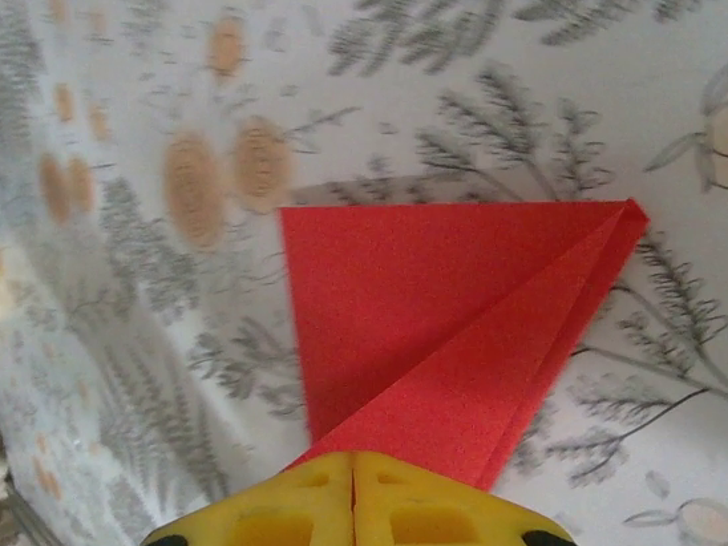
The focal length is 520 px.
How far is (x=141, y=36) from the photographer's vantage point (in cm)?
18.8

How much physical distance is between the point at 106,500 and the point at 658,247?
378mm

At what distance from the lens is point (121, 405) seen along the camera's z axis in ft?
0.937

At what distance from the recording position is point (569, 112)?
0.097m

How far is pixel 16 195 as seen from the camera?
0.333m

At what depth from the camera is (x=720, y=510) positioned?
0.094 metres

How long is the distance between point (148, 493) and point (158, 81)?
0.226 metres

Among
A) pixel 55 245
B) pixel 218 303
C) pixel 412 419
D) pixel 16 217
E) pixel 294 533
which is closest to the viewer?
pixel 294 533

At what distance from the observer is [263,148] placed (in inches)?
6.14

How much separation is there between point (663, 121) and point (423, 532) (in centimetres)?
7.6

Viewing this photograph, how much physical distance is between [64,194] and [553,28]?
265 mm

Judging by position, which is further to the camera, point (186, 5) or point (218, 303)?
point (218, 303)

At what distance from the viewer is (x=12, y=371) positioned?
0.458m

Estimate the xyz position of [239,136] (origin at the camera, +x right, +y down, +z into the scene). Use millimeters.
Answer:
(-39, -43, 163)

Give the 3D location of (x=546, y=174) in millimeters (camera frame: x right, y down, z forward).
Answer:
(35, -19, 102)

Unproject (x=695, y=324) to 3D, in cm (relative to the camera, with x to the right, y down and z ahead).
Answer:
(5.7, 0.9, 9.0)

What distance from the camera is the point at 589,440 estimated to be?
0.107 m

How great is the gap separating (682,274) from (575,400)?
0.033m

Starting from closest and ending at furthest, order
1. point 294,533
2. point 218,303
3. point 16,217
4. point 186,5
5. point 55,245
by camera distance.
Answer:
point 294,533 → point 186,5 → point 218,303 → point 55,245 → point 16,217

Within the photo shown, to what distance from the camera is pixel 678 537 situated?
0.100 metres

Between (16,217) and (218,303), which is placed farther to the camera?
(16,217)

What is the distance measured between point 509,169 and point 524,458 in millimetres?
65

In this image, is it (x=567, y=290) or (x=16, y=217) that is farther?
(x=16, y=217)
